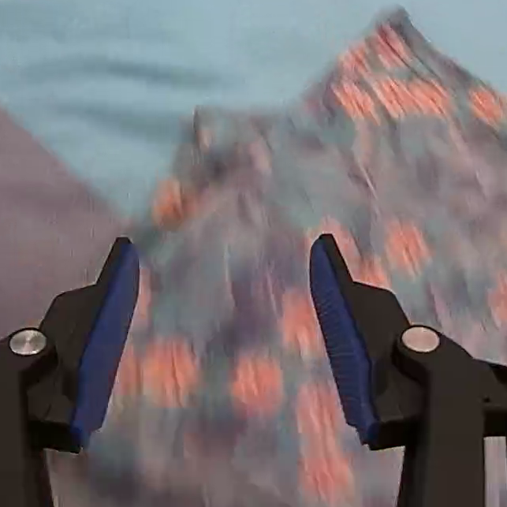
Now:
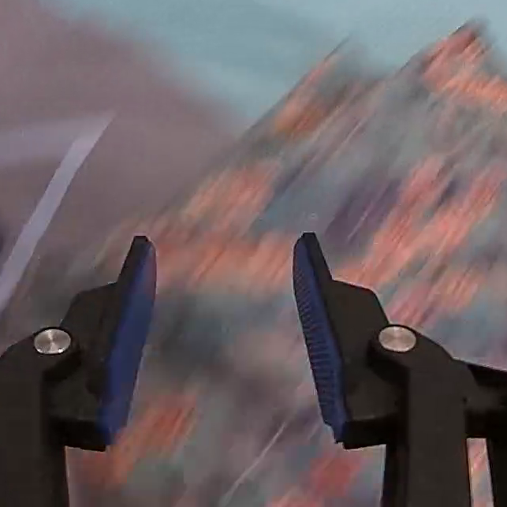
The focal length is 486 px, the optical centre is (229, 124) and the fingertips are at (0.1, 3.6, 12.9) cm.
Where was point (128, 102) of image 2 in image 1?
[15, 189]
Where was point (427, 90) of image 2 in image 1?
[337, 113]
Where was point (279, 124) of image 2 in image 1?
[161, 202]
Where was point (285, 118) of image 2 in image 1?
[166, 193]
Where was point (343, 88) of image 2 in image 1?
[233, 138]
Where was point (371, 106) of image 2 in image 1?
[270, 150]
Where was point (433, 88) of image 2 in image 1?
[344, 109]
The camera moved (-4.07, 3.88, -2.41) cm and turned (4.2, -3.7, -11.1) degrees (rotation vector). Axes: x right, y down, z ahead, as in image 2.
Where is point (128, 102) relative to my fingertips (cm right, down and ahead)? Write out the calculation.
Same point in image 1: (15, 189)
Lens distortion: too large to triangulate
Depth by eye: about 23.7 cm
Right of the camera = (x - centre x) * depth / focal length = (128 - 229) * 23.7 / 486 = -4.9 cm
Down from the camera = (y - centre y) * depth / focal length = (102 - 124) * 23.7 / 486 = -1.1 cm
Offset = (right, down, depth) - fingertips = (-4.9, -1.1, 23.7) - (0.1, 3.6, 12.9) = (-5.0, -4.7, 10.8) cm
Would the fingertips close on that exact spot? no
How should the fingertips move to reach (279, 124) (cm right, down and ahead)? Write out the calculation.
Same point in image 1: (161, 202)
Lens distortion: small
With the camera's turn undone = (161, 202) rotated by (-4.2, 3.7, 11.1) degrees = (175, 226)
Disparity in x = 175 - 279 = -104 px
Pixels from centre = 175 - 229 = -54 px
Depth = (focal length * move right - pixels from centre * move ahead) / disparity = (486 * (-4.07) - (-54) * (-2.41)) / (-104) = (-1978.02 - 130.14) / (-104) = -2108.16 / (-104) = 20.3 cm
Right of the camera = (x - centre x) * depth / focal length = (279 - 229) * 20.3 / 486 = 2.1 cm
Down from the camera = (y - centre y) * depth / focal length = (124 - 124) * 20.3 / 486 = 0.0 cm
Offset = (right, down, depth) - fingertips = (2.1, 0.0, 20.3) - (0.1, 3.6, 12.9) = (2.0, -3.6, 7.4) cm
Would the fingertips close on that exact spot? no
